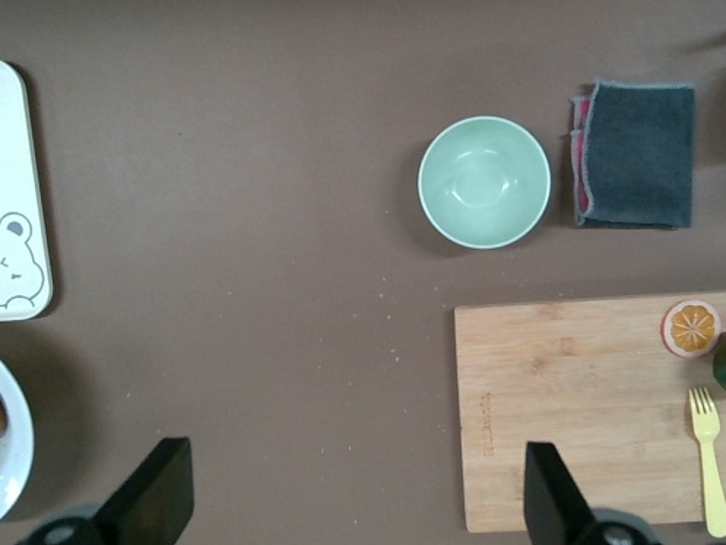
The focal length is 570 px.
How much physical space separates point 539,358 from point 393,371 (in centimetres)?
15.0

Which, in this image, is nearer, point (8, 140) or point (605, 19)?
point (605, 19)

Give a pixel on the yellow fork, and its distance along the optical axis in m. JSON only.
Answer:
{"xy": [707, 458], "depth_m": 0.554}

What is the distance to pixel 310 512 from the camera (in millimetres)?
622

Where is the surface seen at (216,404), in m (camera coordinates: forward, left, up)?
(0.617, 0.154, -0.139)

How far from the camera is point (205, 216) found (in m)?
0.592

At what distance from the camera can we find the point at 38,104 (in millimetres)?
595

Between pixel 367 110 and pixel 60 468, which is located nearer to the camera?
pixel 367 110

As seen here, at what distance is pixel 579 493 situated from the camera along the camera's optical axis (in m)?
0.122

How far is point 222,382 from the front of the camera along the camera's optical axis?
0.613m

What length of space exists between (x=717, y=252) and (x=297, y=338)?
1.436ft

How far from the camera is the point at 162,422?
0.625 metres

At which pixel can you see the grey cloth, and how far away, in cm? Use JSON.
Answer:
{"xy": [634, 155], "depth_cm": 52.2}

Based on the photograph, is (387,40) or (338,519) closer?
(387,40)

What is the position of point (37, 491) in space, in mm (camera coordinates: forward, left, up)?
(650, 356, -239)

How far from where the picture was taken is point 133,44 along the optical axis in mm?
577

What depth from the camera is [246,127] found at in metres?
0.576

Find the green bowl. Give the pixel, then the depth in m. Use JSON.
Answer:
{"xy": [484, 183], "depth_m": 0.546}

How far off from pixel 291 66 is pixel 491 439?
42.9cm

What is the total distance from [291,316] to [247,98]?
8.91 inches
